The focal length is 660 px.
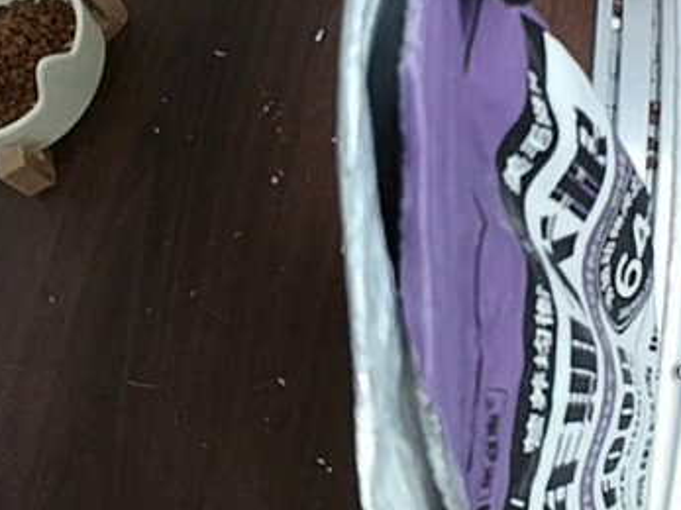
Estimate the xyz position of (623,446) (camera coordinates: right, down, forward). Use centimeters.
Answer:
(8.2, 5.9, 17.8)

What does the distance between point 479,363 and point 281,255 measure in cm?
29.7

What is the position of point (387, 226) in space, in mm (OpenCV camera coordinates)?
(6, -3, 79)

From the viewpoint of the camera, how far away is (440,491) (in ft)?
0.226

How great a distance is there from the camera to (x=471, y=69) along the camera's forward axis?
0.352 ft

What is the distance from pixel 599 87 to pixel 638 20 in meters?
0.064

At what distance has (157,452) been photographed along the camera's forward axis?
0.376 metres

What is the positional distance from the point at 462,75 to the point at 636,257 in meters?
0.130

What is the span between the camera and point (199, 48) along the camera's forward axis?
431 millimetres

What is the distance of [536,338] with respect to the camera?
0.405 feet

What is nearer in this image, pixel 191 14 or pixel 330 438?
pixel 330 438

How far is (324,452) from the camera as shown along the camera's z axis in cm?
36.5

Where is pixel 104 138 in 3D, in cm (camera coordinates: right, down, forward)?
(-16.1, -7.6, 42.4)

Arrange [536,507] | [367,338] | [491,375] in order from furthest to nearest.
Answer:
[536,507], [491,375], [367,338]

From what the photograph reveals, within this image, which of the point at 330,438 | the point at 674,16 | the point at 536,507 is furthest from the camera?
the point at 674,16

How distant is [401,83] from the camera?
8.0cm

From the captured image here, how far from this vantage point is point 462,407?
0.285 ft

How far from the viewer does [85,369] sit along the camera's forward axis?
392mm

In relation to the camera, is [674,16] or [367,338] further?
[674,16]

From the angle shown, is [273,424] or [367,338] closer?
[367,338]

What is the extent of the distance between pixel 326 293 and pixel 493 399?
28.0 cm

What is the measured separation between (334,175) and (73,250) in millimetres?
177
